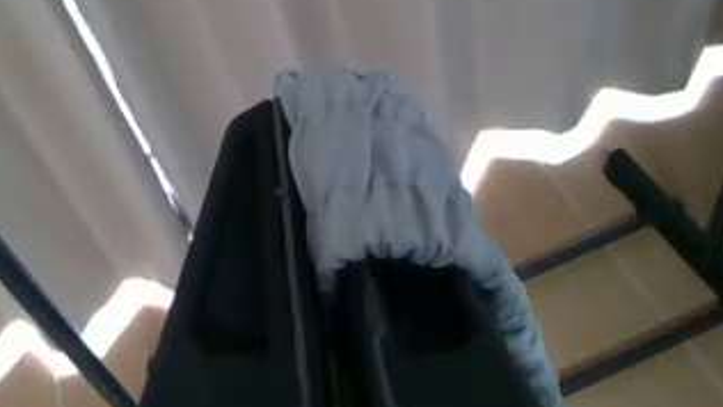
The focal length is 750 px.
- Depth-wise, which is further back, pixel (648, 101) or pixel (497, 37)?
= pixel (648, 101)
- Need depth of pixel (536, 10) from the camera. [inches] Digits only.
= 35.1
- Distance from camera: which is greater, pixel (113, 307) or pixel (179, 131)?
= pixel (113, 307)
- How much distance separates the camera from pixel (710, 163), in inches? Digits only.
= 42.8
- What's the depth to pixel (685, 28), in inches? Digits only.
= 39.8
